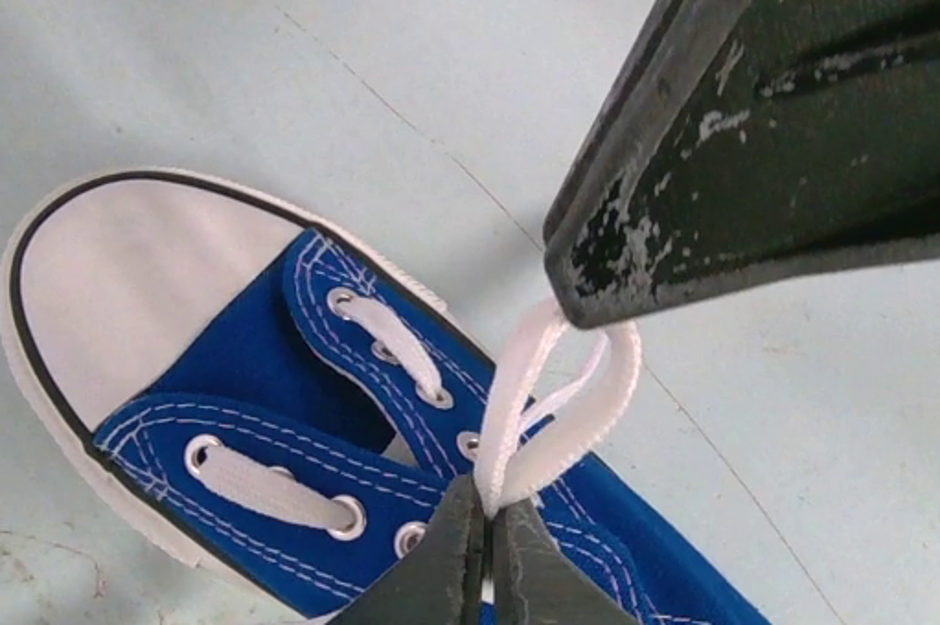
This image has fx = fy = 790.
<question>Does the hand's line of travel pass the shoe at a distance of 0.02 m or less? (yes/no)</question>
<answer>No.</answer>
<question>How much more must the gripper move forward for its fingers to be level with the shoe? Reply in plain English.</question>
<answer>The shoe lies ahead of the gripper tips, along the gripper axis, by 0.035 m.</answer>
